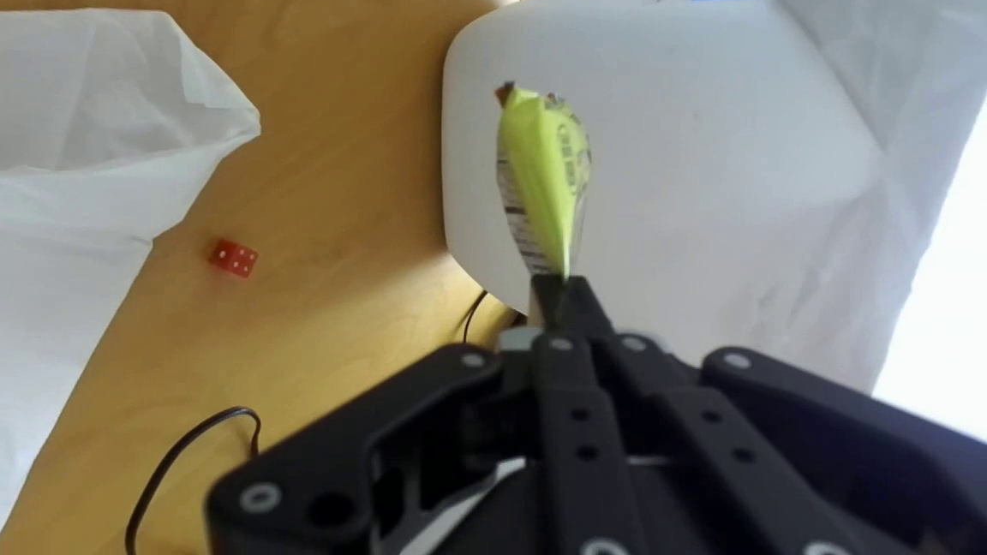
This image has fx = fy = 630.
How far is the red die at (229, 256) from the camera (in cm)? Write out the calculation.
Actual span ≈ 2.2 cm
Endpoints: (212, 249), (253, 267)
Apparent span = √((253 - 212)² + (267 - 249)²) = 45 px
Depth = focal length · actual span / apparent span = 630 · 2.2 / 45 = 30.8 cm
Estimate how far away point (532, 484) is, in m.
0.09
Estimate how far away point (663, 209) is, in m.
0.33
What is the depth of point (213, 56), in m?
0.30
